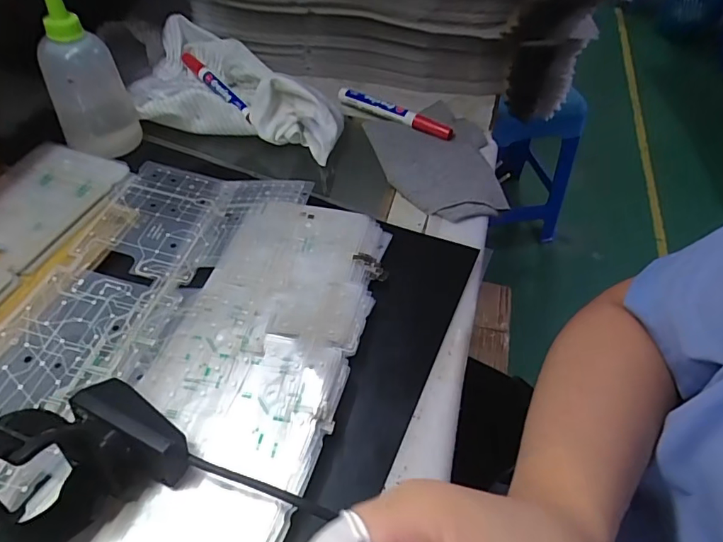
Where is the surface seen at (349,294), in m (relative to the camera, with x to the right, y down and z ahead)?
(-0.009, 0.018, 0.364)

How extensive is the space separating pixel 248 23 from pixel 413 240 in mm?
365

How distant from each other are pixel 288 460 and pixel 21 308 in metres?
0.227

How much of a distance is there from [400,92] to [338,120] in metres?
0.140

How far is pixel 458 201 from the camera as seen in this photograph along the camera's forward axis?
454mm

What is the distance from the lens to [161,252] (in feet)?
1.290

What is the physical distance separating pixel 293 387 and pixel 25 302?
209mm

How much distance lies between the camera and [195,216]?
1.384 ft

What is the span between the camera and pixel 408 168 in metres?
0.488

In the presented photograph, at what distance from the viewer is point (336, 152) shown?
0.500 m

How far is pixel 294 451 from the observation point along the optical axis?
0.929 ft

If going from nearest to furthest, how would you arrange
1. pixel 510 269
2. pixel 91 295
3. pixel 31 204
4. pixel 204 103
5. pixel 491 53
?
1. pixel 91 295
2. pixel 31 204
3. pixel 204 103
4. pixel 491 53
5. pixel 510 269

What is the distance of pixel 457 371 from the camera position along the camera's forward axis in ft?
1.142

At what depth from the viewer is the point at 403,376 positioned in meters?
0.340

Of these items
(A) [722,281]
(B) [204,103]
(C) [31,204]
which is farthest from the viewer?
(B) [204,103]

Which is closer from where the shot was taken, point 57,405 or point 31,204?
point 57,405

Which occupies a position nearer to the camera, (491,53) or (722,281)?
(722,281)

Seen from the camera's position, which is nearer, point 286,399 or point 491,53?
point 286,399

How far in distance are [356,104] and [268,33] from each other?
14.8 centimetres

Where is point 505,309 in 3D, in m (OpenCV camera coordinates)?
(0.376, 0.101, 1.253)

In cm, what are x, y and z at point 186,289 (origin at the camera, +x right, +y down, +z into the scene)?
(-13.2, 1.4, 36.8)

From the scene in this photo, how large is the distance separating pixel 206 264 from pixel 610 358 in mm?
302

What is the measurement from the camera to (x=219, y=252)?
1.281 ft
